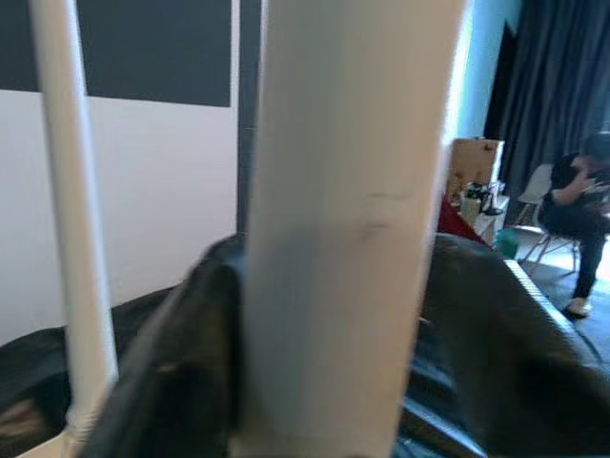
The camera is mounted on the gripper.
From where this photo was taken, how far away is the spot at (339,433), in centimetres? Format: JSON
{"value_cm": 6.8}
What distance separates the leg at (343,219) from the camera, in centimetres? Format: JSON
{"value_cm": 6.2}
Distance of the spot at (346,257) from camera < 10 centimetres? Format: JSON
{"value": true}
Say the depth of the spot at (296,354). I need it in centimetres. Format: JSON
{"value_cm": 6.7}
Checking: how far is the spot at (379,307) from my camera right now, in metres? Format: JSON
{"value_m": 0.065}
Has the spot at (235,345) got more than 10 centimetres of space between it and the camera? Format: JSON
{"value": false}
